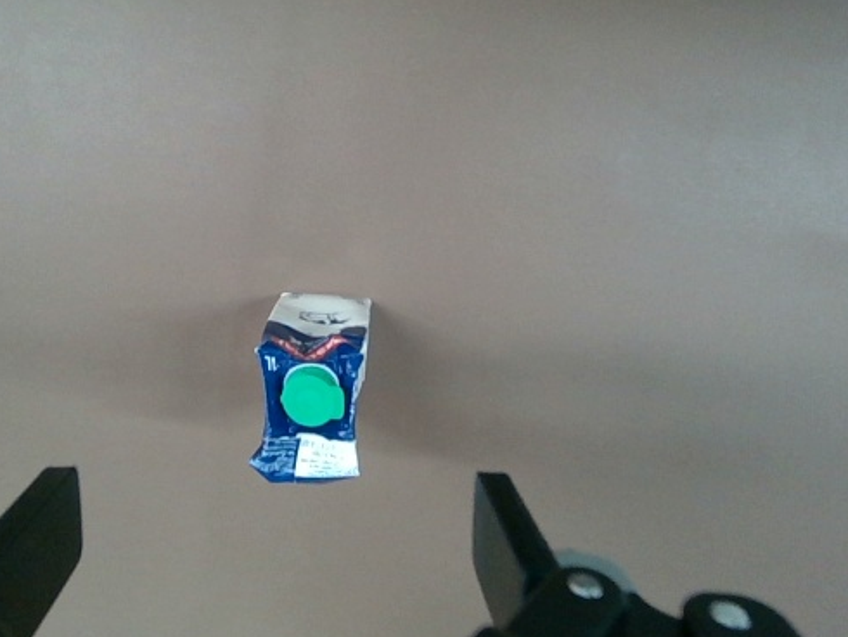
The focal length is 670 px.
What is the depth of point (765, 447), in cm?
54.7
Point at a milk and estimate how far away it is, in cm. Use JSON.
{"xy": [310, 407], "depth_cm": 37.4}
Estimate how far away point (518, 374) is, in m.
0.553
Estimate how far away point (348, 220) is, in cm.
55.0
